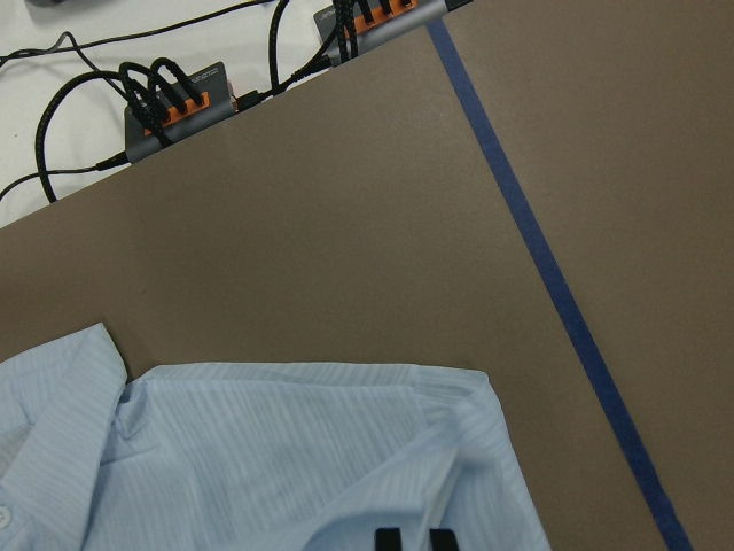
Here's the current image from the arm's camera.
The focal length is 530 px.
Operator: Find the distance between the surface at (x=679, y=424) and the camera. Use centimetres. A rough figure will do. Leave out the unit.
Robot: 25
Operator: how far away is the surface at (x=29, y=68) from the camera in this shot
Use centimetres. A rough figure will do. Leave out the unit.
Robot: 49
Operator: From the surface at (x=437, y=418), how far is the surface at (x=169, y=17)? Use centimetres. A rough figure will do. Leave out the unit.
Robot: 42
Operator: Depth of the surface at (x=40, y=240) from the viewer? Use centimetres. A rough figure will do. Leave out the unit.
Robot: 33
